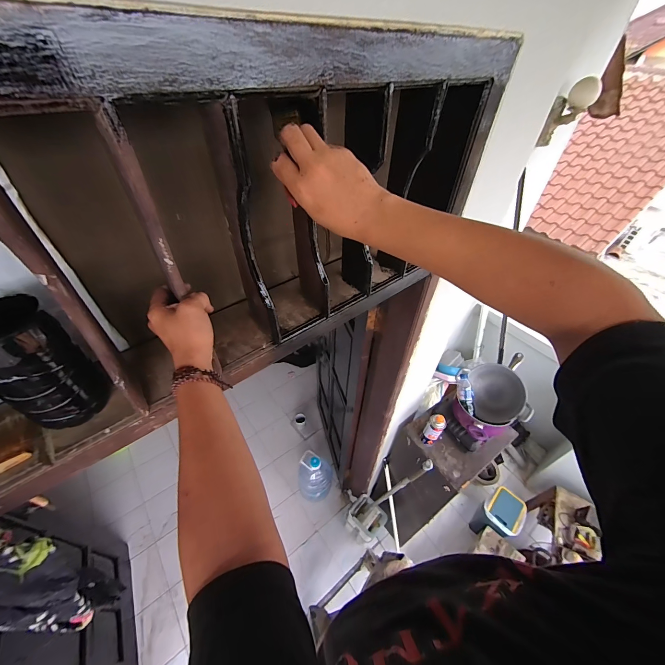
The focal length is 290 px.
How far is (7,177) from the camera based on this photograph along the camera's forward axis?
0.292 meters

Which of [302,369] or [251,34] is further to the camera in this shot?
[302,369]

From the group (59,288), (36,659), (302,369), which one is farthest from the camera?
(302,369)

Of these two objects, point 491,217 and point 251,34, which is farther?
point 491,217

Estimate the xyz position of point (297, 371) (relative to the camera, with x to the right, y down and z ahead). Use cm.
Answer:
(-33.4, 37.5, 281.2)

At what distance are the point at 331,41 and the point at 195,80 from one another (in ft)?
0.481

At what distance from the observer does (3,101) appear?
189mm

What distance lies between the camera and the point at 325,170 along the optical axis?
269mm

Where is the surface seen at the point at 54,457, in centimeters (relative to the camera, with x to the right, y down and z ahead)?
(-33.0, 14.8, 34.8)

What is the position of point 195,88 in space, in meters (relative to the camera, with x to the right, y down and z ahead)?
(-0.114, -0.204, 0.245)

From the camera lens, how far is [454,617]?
0.803ft

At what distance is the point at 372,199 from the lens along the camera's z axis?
0.284 m

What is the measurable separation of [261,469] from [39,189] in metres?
2.190

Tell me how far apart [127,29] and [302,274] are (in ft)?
1.144

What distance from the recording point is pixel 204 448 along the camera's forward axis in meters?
0.293

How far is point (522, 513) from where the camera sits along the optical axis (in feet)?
6.484

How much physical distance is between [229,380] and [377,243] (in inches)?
12.01

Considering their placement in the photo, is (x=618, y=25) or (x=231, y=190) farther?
(x=618, y=25)

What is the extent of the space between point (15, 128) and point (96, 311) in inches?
8.13

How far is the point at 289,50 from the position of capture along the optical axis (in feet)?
0.896

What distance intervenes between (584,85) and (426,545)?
8.871 feet

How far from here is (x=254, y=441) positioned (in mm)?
2154

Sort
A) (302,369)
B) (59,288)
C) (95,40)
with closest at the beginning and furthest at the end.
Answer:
(95,40) → (59,288) → (302,369)
